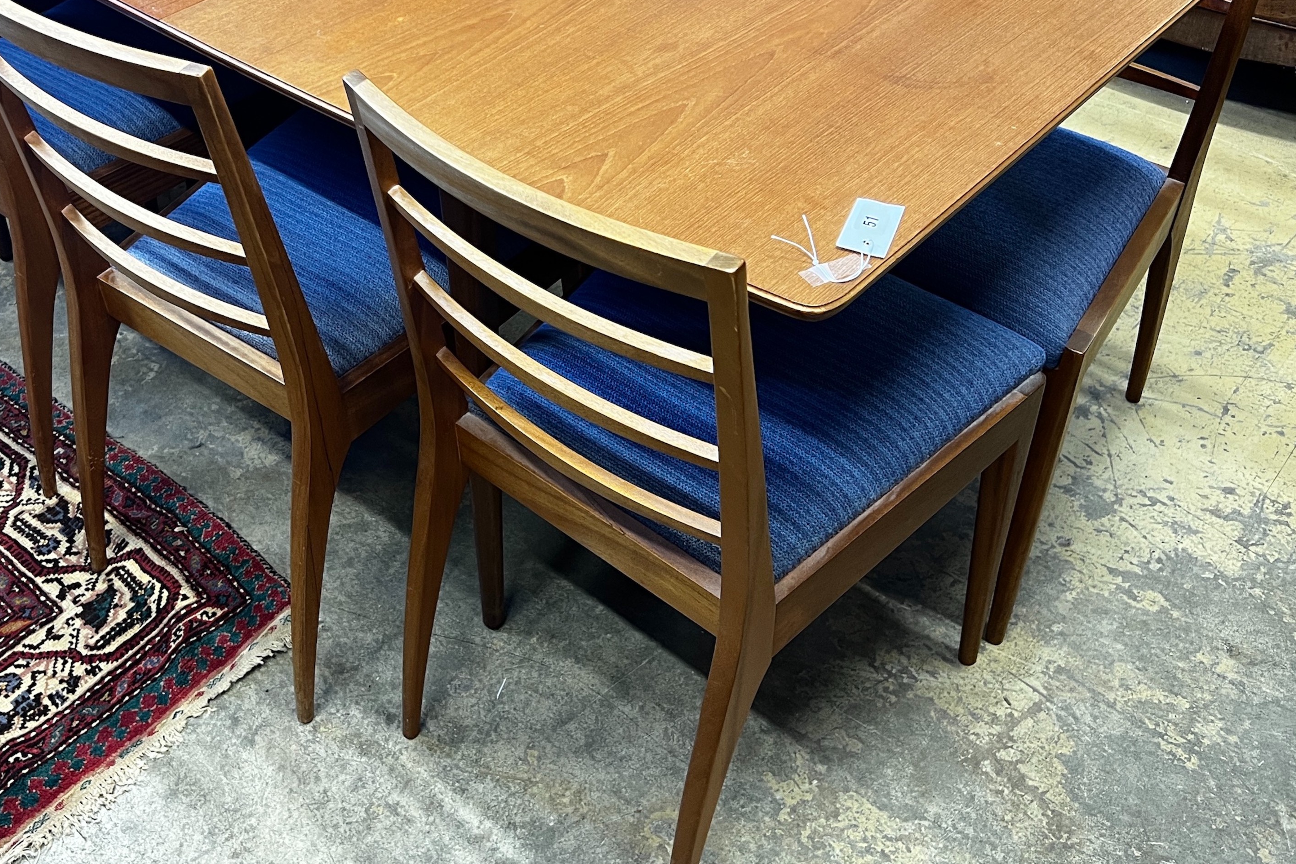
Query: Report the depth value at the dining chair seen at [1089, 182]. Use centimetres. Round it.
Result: 178
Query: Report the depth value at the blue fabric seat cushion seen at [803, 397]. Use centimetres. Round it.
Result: 151
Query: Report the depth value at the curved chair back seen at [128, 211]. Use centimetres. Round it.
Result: 156
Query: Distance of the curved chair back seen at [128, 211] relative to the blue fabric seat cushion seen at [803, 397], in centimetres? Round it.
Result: 60
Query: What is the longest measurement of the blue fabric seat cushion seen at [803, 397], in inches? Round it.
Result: 18
